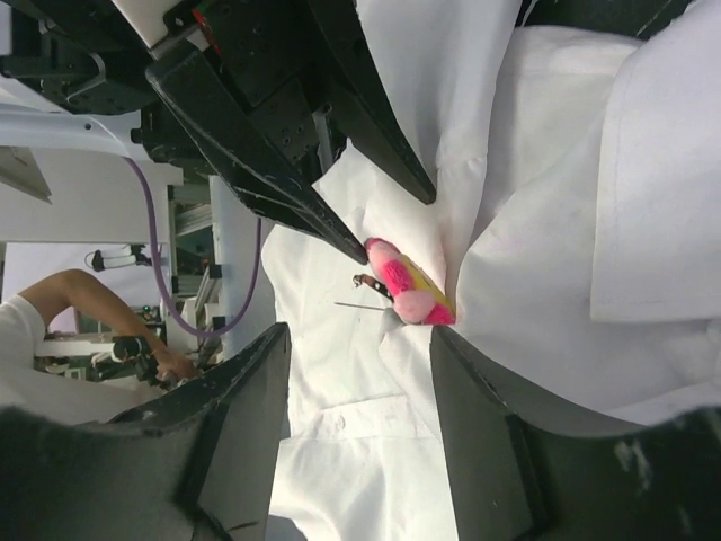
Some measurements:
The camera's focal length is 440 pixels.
point (690, 480) distance to camera (centimetres): 4
point-to-point distance point (217, 417)–point (677, 364) (centimetres): 15
point (597, 423) compared to point (677, 364), nearer: point (597, 423)
